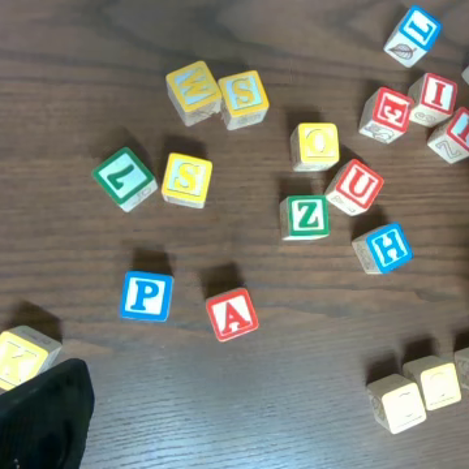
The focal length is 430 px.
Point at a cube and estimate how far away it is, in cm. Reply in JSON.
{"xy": [24, 351], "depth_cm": 26.0}
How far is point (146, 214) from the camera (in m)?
0.313
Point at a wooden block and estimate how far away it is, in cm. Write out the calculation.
Position in the image: (194, 95)
Endpoints: (182, 68), (206, 117)
Apparent size = √((206 − 182)² + (117 − 68)²) = 55 px
Actual size ≈ 3.7 cm
Distance from the camera = focal length × actual size ÷ apparent size = 430 × 3.7 ÷ 55 = 28.9 cm
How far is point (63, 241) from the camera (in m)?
0.299
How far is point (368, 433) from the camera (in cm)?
33.4
